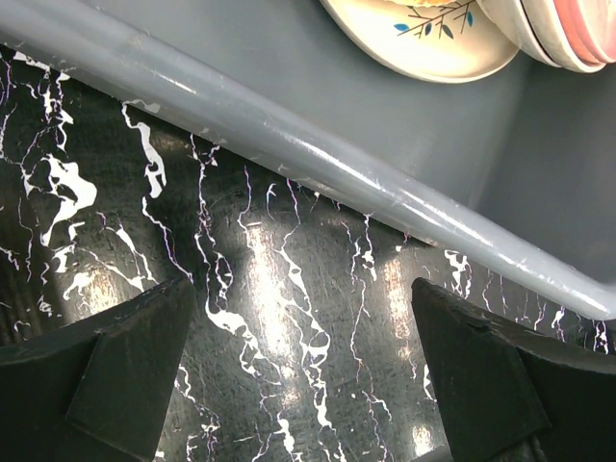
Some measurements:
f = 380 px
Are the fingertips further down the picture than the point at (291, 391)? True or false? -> False.
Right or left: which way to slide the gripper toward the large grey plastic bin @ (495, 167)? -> Right, as far as I can tell.
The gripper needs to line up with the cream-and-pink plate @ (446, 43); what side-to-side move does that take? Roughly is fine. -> Estimate: 11 centimeters to the right.
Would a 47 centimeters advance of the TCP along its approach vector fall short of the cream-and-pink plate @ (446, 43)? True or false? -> False.
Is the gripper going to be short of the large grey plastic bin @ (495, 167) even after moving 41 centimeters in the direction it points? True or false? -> False.
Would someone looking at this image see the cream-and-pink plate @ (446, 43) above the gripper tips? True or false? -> True.
